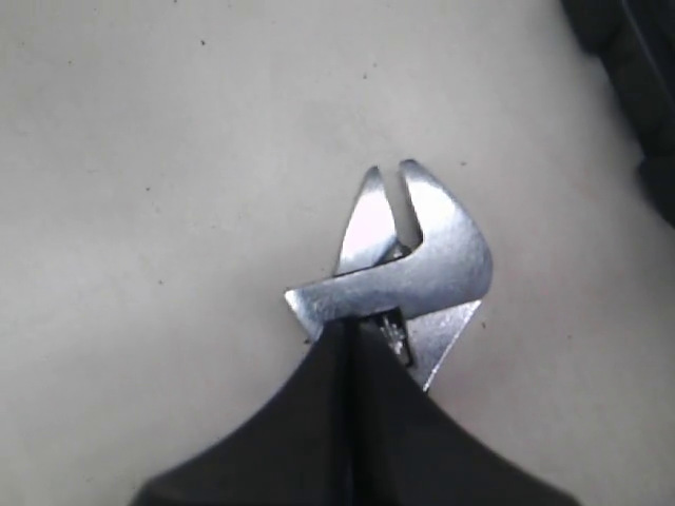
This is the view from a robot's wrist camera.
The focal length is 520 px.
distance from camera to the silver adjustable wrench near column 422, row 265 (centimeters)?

13.5

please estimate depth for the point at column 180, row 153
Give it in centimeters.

13.8

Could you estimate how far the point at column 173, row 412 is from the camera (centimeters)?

13.3

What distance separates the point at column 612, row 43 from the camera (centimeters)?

13.1

